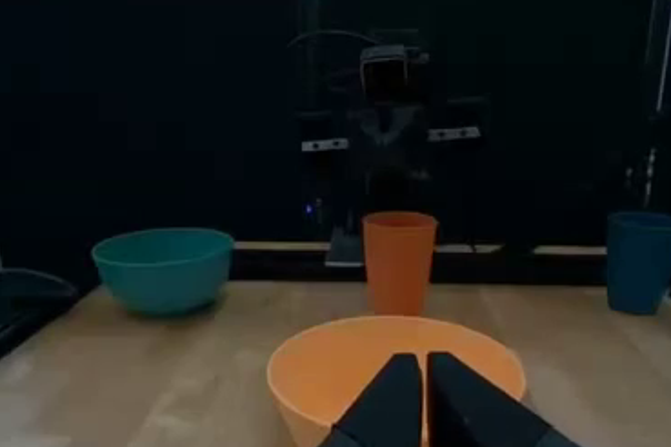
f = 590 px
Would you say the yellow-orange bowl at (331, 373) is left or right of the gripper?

left

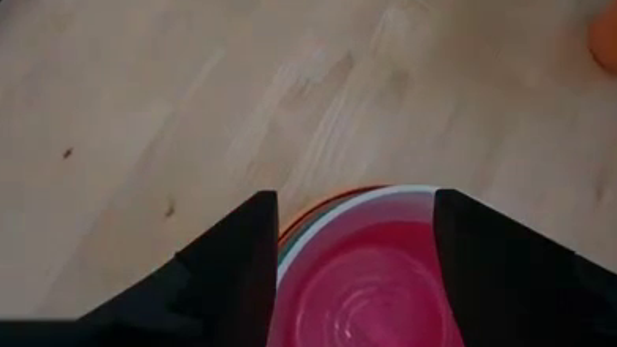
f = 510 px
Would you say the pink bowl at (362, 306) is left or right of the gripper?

right

